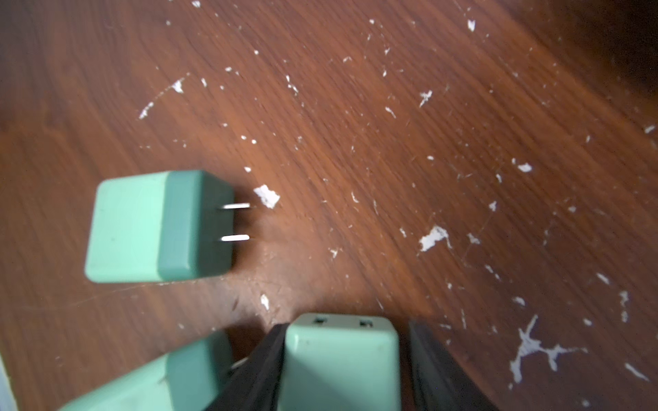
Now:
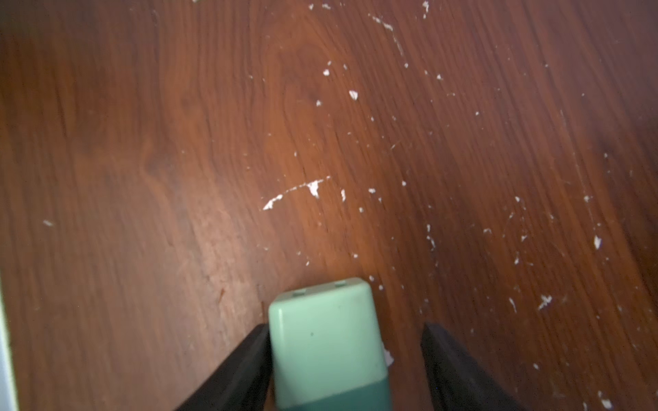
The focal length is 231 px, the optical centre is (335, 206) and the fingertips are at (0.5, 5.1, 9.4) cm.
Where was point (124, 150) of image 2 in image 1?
[28, 118]
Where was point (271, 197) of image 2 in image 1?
[144, 107]
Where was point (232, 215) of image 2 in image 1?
[116, 132]
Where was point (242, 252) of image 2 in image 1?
[129, 156]
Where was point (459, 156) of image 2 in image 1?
[302, 9]
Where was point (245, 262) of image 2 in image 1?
[133, 163]
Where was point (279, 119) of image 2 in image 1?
[139, 48]
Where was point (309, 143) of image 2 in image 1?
[167, 55]
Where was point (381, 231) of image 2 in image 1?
[243, 97]
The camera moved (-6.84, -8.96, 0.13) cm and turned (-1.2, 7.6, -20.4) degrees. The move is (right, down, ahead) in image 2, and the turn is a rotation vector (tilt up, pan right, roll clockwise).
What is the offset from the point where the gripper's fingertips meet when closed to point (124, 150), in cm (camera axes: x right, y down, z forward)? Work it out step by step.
In image 1: (28, 118)
Lens distortion: small
With the camera's turn undone = (28, 118) rotated by (1.2, -7.6, 20.4) degrees = (-13, -38)
Parallax in y = -38 - 150 = -188 px
Pixels from centre = -38 - 206 = -244 px
Depth = (focal length · move down - pixels from centre · move ahead) / parallax = (231 · (-8.96) - (-244) · 0.13) / (-188) = (-2069.76 - (-31.72)) / (-188) = -2038.04 / (-188) = 10.8 cm
Right of the camera = (x - centre x) · depth / focal length = (124 - 335) · 10.8 / 231 = -9.9 cm
Down from the camera = (y - centre y) · depth / focal length = (150 - 206) · 10.8 / 231 = -2.6 cm
Offset = (right, down, depth) - fingertips = (-9.9, -2.6, 10.8) - (0.5, 5.1, 9.4) = (-10.4, -7.7, 1.4) cm
Between the fingers? no
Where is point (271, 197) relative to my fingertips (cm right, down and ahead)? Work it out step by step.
In image 1: (144, 107)
Lens distortion: small
With the camera's turn undone = (144, 107) rotated by (1.2, -7.6, 20.4) degrees = (140, 14)
Parallax in y = 14 - 197 = -183 px
Pixels from centre = 14 - 206 = -192 px
Depth = (focal length · move down - pixels from centre · move ahead) / parallax = (231 · (-8.96) - (-192) · 0.13) / (-183) = (-2069.76 - (-24.96)) / (-183) = -2044.8 / (-183) = 11.2 cm
Right of the camera = (x - centre x) · depth / focal length = (271 - 335) · 11.2 / 231 = -3.1 cm
Down from the camera = (y - centre y) · depth / focal length = (197 - 206) · 11.2 / 231 = -0.4 cm
Offset = (right, down, depth) - fingertips = (-3.1, -0.4, 11.2) - (0.5, 5.1, 9.4) = (-3.6, -5.5, 1.8) cm
Between the fingers? no
